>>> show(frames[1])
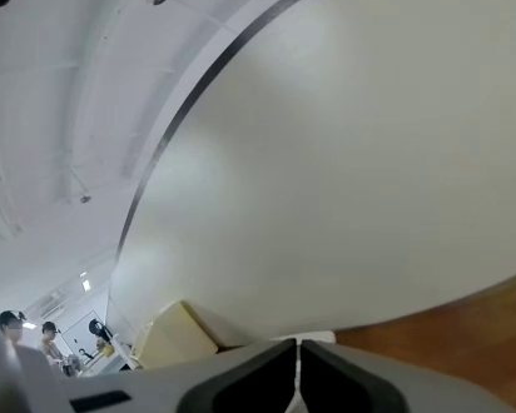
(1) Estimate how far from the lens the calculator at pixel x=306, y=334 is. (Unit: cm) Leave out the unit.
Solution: 16
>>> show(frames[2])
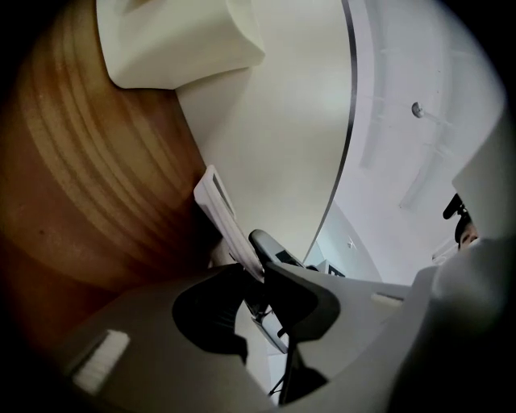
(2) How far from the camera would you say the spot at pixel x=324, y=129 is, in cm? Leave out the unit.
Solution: 16
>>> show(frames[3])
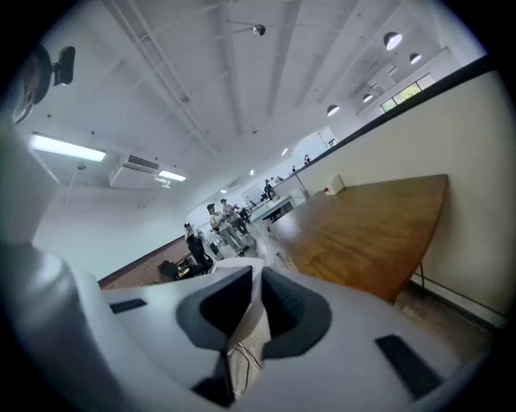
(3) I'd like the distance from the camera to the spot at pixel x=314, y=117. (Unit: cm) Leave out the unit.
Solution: 411
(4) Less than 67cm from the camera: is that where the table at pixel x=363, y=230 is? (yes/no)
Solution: yes
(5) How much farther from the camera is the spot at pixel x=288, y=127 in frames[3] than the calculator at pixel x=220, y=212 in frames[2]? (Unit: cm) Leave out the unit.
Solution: 418
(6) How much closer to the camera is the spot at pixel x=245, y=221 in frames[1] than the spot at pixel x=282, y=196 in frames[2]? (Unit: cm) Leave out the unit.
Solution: 9
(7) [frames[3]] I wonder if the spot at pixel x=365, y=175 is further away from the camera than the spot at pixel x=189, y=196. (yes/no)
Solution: no
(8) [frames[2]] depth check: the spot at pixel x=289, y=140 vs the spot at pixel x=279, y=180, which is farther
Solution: spot at pixel x=279, y=180
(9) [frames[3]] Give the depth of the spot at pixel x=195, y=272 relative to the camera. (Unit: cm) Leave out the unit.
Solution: 230
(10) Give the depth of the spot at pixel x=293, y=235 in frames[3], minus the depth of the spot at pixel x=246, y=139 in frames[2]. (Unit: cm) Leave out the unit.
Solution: 47
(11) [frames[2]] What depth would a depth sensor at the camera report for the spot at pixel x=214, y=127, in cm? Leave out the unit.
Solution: 15
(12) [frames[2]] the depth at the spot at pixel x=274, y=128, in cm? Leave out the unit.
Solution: 16
